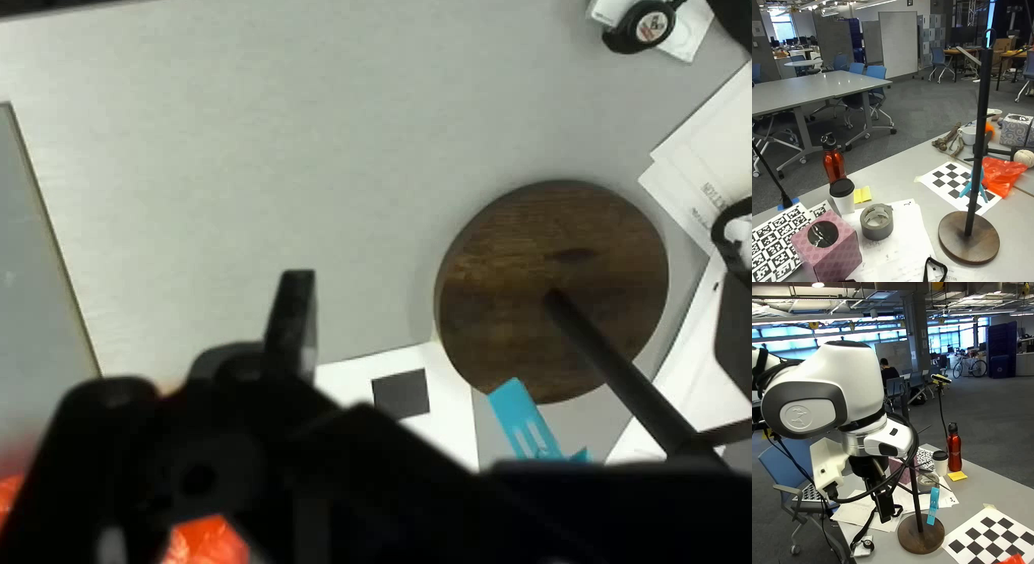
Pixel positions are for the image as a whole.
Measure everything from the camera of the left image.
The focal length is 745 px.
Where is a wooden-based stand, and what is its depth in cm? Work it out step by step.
Position in the image: (528, 268)
Endpoints: (454, 368), (644, 212)
Span in the image = √((644 - 454)² + (368 - 212)²) = 246 px
Real span ≈ 16.7 cm
Distance from the camera = focal length × real span / span in the image = 745 × 16.7 / 246 = 50.6 cm
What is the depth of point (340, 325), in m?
0.51
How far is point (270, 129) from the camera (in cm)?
45.4
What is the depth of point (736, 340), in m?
0.15
